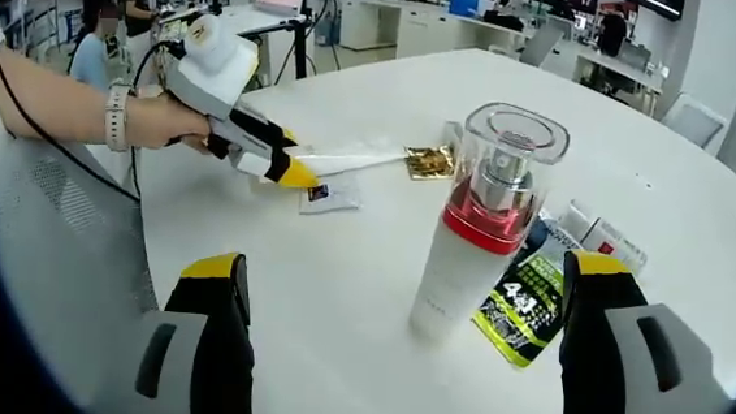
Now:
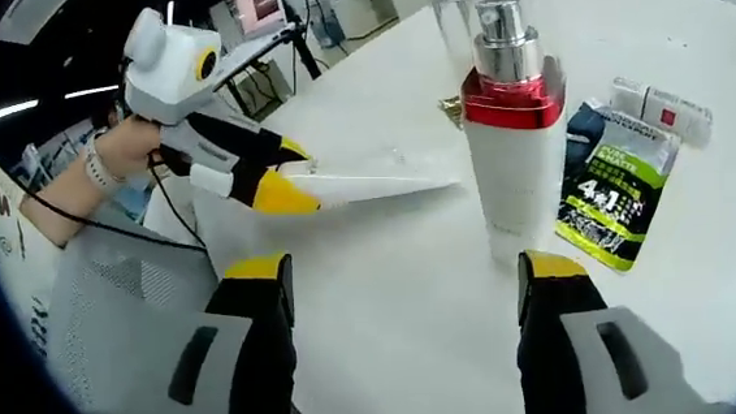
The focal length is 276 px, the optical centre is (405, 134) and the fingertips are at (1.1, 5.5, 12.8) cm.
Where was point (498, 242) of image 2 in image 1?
[423, 313]
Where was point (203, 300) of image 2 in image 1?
[124, 248]
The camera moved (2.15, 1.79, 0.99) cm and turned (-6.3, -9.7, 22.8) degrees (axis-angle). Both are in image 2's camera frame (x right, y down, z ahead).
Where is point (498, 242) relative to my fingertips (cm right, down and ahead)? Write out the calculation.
Match in image 1: (423, 313)
Lens distortion: too large to triangulate
Depth ≈ 14.6 cm
Right of the camera ≈ 5.5 cm
Down from the camera ≈ 6.3 cm
Offset = (right, down, depth) - fingertips = (5.5, 6.3, 14.6) - (1.1, 5.5, 12.8) = (4.4, 0.8, 1.8) cm
Would closing now pinch that exact spot? no
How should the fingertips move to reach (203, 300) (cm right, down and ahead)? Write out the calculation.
Match in image 1: (124, 248)
Lens distortion: too large to triangulate
Depth ≈ 19.2 cm
Right of the camera ≈ -21.4 cm
Down from the camera ≈ 17.5 cm
Offset = (right, down, depth) - fingertips = (-21.4, 17.5, 19.2) - (1.1, 5.5, 12.8) = (-22.5, 12.0, 6.4) cm
Would closing now pinch that exact spot? no
